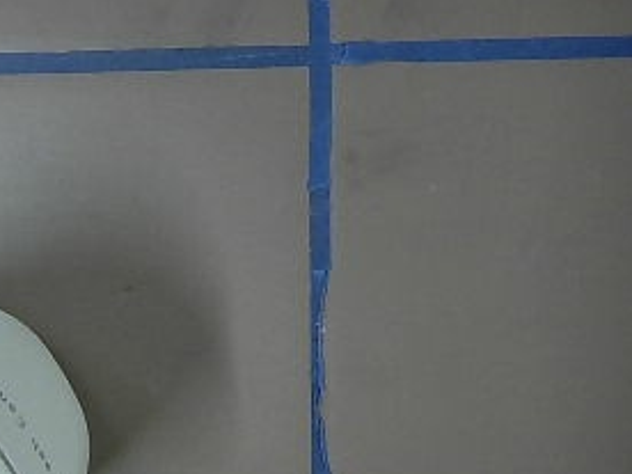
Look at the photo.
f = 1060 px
what depth is the spot at pixel [49, 95] at
[1] 48.0 centimetres [2] 28.6 centimetres
Answer:
[1]
Tell me the distance between the spot at pixel [92, 298] and the spot at pixel [303, 42].
[1] 29.2 centimetres [2] 15.8 centimetres
Answer:
[2]
I need the actual distance from the spot at pixel [443, 92] to the spot at pixel [445, 259], not the on-screen one.
[1] 1.8 centimetres [2] 3.8 centimetres [3] 0.9 centimetres [4] 7.9 centimetres
Answer:
[4]
At what distance from the camera does the spot at pixel [376, 456] appear?
[1] 386.8 centimetres [2] 52.8 centimetres [3] 199.2 centimetres [4] 102.6 centimetres
Answer:
[2]
What's the distance to the spot at pixel [303, 42] from the camera position?
[1] 25.9 centimetres [2] 47.7 centimetres [3] 87.7 centimetres
Answer:
[2]
Depth reading at the spot at pixel [445, 259]?
[1] 289.0 centimetres [2] 50.4 centimetres [3] 90.2 centimetres [4] 161.5 centimetres
Answer:
[2]
What's the depth of the spot at pixel [154, 3] in this frame?
[1] 24.6 centimetres [2] 47.1 centimetres
Answer:
[2]
